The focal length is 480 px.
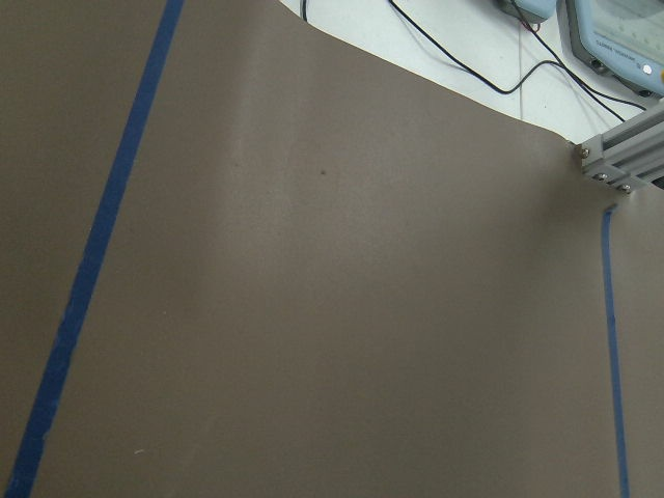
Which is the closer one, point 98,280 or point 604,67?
point 98,280

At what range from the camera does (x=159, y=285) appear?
0.262 m

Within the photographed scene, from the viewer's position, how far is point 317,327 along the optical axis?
29.4 cm

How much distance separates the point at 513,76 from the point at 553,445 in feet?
1.512

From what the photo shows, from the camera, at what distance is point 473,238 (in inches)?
14.49

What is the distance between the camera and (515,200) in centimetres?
39.9

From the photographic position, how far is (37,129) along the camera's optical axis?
0.258 m

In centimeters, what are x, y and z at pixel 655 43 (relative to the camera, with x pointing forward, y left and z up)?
(74.5, -50.2, 32.5)

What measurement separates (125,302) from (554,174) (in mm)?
365

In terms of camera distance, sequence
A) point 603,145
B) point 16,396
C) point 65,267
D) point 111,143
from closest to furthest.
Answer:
point 16,396, point 65,267, point 111,143, point 603,145

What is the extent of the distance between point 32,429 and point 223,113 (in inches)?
7.99

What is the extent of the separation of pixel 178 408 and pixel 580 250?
347mm

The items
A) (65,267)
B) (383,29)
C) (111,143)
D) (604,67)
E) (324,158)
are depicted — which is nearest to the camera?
(65,267)

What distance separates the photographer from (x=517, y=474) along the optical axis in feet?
1.061

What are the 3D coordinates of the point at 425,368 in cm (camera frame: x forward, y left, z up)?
(31.7, -6.1, -7.7)

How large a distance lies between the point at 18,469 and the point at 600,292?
423mm

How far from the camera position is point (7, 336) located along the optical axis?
227 mm

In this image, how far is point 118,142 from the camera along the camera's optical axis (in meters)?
0.275

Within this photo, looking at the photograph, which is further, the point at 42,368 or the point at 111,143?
the point at 111,143

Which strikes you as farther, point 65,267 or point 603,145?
point 603,145

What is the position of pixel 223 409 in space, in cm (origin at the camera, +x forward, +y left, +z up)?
(25.7, 5.8, -8.4)

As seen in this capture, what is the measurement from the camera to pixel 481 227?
375 millimetres

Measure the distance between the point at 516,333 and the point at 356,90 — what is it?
0.217 metres
